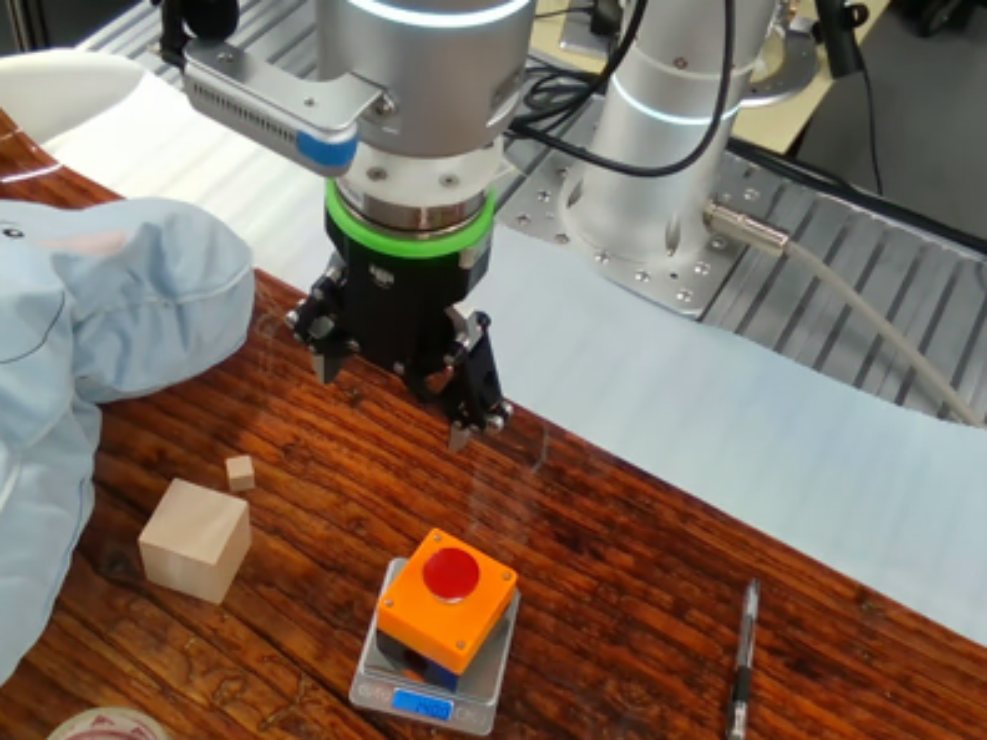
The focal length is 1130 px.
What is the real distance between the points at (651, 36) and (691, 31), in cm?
3.8
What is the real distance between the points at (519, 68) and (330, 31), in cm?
8.6
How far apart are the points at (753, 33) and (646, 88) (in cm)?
10.1
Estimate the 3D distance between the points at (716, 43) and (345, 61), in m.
0.556
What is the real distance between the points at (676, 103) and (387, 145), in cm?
56.0
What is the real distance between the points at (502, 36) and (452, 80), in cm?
2.8
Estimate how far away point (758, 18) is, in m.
0.949
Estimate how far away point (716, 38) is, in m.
0.951
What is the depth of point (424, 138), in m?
0.511
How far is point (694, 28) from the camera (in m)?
0.947
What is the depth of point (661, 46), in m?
0.972
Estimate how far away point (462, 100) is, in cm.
49.8
